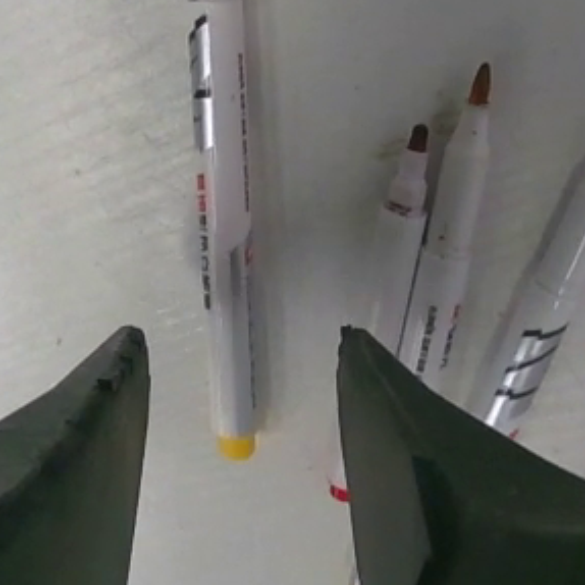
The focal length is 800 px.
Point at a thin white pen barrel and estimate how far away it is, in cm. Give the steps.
Pixel: (433, 321)
Edges: (406, 316), (455, 327)
Apparent size = √((455 − 406)² + (327 − 316)²) = 50 px
Actual size ≈ 1.0 cm
Distance from the camera = focal length × actual size / apparent size = 800 × 1.0 / 50 = 16.0 cm
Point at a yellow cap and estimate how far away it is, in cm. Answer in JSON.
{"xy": [237, 449], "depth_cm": 17.7}
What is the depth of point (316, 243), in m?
0.16
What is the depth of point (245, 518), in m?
0.20
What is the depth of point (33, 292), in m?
0.18
